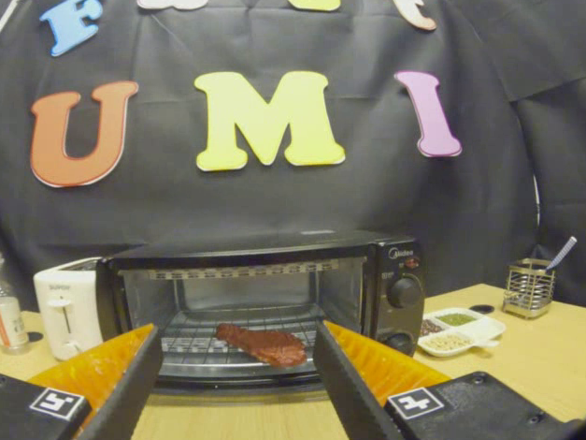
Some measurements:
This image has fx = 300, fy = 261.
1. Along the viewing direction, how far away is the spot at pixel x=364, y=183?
718 millimetres
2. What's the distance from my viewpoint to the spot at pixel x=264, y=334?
347 millimetres
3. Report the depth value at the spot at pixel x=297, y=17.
727 millimetres
